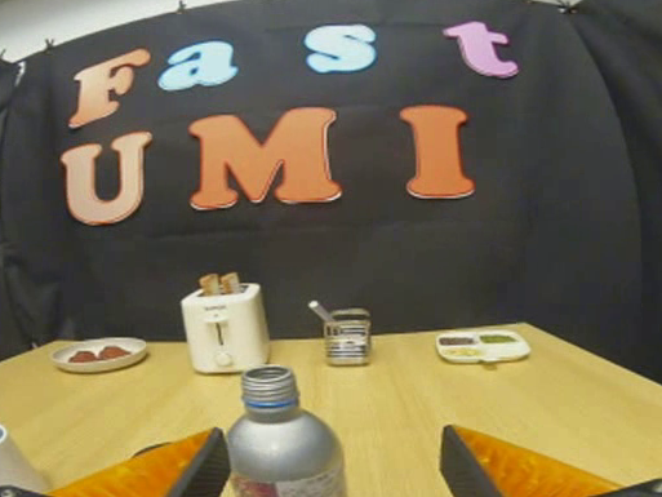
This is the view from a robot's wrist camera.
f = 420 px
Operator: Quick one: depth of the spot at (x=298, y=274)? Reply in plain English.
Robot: The spot at (x=298, y=274) has a depth from the camera of 100.4 centimeters.
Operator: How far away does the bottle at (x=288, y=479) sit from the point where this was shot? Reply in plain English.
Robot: The estimated depth of the bottle at (x=288, y=479) from the camera is 20.2 centimeters.
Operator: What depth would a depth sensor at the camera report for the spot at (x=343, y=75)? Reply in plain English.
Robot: The z-distance from the camera to the spot at (x=343, y=75) is 100.0 centimeters.
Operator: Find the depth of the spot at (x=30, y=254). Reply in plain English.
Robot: The spot at (x=30, y=254) is at a depth of 100.5 centimeters.
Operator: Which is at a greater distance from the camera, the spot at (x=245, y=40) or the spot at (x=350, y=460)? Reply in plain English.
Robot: Comparing the spot at (x=245, y=40) with the spot at (x=350, y=460), the object at greater depth is the spot at (x=245, y=40).
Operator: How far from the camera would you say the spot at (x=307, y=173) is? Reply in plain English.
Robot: The estimated depth of the spot at (x=307, y=173) from the camera is 100.5 centimeters.
